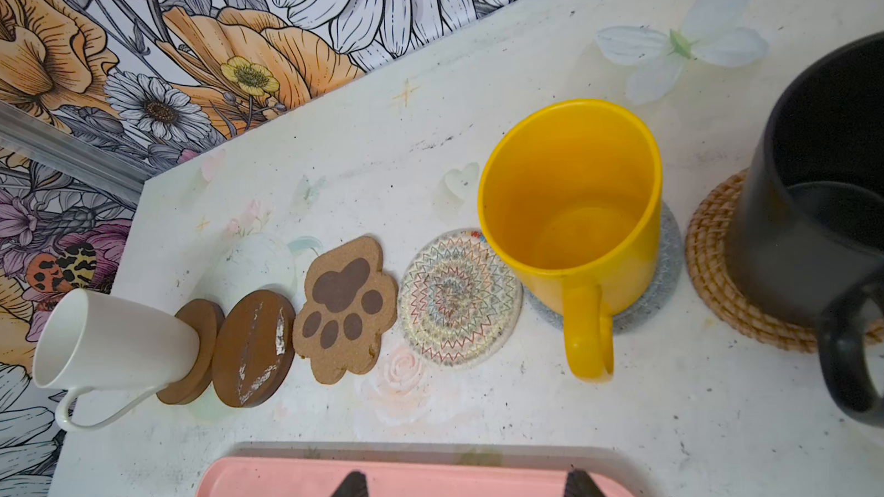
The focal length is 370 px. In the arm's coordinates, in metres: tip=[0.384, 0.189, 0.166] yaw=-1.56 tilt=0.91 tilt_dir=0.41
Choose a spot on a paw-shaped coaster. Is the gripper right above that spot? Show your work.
Paw-shaped coaster: pixel (348, 313)
Spot straight below the gripper: (576, 451)
Error right in the image ≈ -0.186 m
Error up in the image ≈ 0.101 m
Image right, in the arm's axes = (cos(yaw), sin(yaw)) = (cos(-1.56), sin(-1.56)) = (0.011, -1.000)
Image up, in the arm's axes = (-sin(yaw), cos(yaw)) = (1.000, 0.011)
Move = error right * image right + error up * image up = -0.186 * (0.011, -1.000) + 0.101 * (1.000, 0.011) = (0.099, 0.187) m
Goal = tip + move = (0.384, 0.189) + (0.099, 0.187) = (0.483, 0.376) m
Distance to move = sqrt(0.099^2 + 0.187^2) = 0.212 m
Lined up (within 0.02 m)? 0.212 >= 0.02, so no
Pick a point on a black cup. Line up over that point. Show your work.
Black cup: pixel (872, 212)
Spot straight below the gripper: (576, 451)
Error right in the image ≈ 0.158 m
Error up in the image ≈ 0.108 m
Image right, in the arm's axes = (cos(yaw), sin(yaw)) = (cos(-1.56), sin(-1.56)) = (0.011, -1.000)
Image up, in the arm's axes = (-sin(yaw), cos(yaw)) = (1.000, 0.011)
Move = error right * image right + error up * image up = 0.158 * (0.011, -1.000) + 0.108 * (1.000, 0.011) = (0.110, -0.157) m
Goal = tip + move = (0.384, 0.189) + (0.110, -0.157) = (0.494, 0.032) m
Distance to move = sqrt(0.110^2 + (-0.157)^2) = 0.192 m
Lined up before moving (within 0.02 m)? 0.192 >= 0.02, so no
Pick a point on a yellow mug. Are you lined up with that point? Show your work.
Yellow mug: pixel (573, 172)
Spot straight below the gripper: (576, 451)
Error right in the image ≈ 0.024 m
Error up in the image ≈ 0.144 m
Image right, in the arm's axes = (cos(yaw), sin(yaw)) = (cos(-1.56), sin(-1.56)) = (0.011, -1.000)
Image up, in the arm's axes = (-sin(yaw), cos(yaw)) = (1.000, 0.011)
Move = error right * image right + error up * image up = 0.024 * (0.011, -1.000) + 0.144 * (1.000, 0.011) = (0.144, -0.022) m
Goal = tip + move = (0.384, 0.189) + (0.144, -0.022) = (0.528, 0.167) m
Distance to move = sqrt(0.144^2 + (-0.022)^2) = 0.146 m
Lined up (within 0.02 m)? 0.146 >= 0.02, so no
